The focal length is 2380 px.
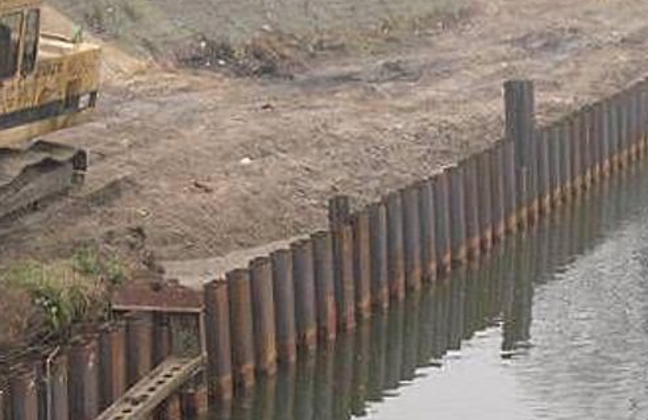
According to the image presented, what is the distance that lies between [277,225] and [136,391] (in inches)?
385

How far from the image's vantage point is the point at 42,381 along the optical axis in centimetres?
2265

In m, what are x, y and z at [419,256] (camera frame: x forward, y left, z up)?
(32.93, -1.32, -0.64)

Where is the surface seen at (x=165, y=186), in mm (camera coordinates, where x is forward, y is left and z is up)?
(34580, 2309, 345)

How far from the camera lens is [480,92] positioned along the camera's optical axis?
46.1 metres

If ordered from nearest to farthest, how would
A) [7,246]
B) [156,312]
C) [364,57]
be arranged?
[156,312], [7,246], [364,57]

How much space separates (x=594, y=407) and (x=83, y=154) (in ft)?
30.2

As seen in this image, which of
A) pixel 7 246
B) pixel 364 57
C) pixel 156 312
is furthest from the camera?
pixel 364 57

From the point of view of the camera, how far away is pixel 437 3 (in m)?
59.2

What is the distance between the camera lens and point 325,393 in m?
28.3

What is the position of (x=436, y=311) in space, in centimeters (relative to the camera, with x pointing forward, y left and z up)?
(3271, -155, -140)

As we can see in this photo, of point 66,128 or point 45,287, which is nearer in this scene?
point 45,287

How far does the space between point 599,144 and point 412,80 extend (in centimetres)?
691

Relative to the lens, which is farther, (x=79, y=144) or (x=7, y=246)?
(x=79, y=144)

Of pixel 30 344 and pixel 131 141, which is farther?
pixel 131 141

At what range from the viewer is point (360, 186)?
3706 cm

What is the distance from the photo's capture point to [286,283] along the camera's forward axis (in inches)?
1111

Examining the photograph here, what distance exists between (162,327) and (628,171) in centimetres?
1950

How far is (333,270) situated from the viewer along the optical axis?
97.6ft

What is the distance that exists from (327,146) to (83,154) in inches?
247

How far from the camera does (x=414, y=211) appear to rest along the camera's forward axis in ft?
107

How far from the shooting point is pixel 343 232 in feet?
98.4

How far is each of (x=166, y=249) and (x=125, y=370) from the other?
716 centimetres
